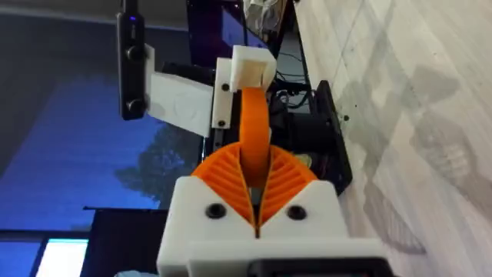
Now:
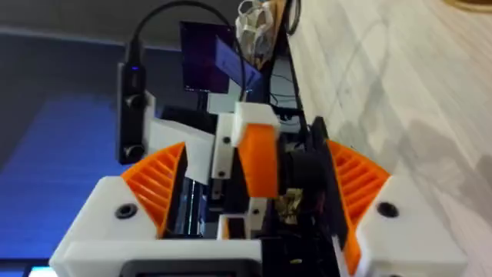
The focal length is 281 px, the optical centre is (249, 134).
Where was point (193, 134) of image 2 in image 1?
[192, 86]
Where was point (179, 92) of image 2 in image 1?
hidden
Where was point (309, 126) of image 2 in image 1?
[314, 91]
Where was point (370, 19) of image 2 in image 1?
out of view
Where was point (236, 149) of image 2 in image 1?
[234, 95]
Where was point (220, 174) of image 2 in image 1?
[220, 123]
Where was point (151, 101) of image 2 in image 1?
[151, 53]
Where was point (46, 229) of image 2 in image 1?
[61, 205]
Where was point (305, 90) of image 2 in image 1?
[311, 56]
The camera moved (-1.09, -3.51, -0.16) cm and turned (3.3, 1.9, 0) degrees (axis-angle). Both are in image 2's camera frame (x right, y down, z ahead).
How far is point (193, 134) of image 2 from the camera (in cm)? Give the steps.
Match in image 1: (192, 86)
Lens distortion: small
With the camera's turn undone = (192, 86) rotated by (-3.3, -1.9, 0) degrees = (183, 102)
Parallax in y = 102 - 134 = -32 px
Pixels from centre = 102 - 134 = -32 px
Depth = (focal length * move down - pixels from centre * move ahead) / parallax = (281 * (-3.51) - (-32) * (-0.16)) / (-32) = (-986.31 - 5.12) / (-32) = -991.43 / (-32) = 31.0 cm
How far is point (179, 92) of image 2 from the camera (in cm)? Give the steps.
Match in image 1: hidden, so can't triangulate
Estimated depth: about 294.5 cm
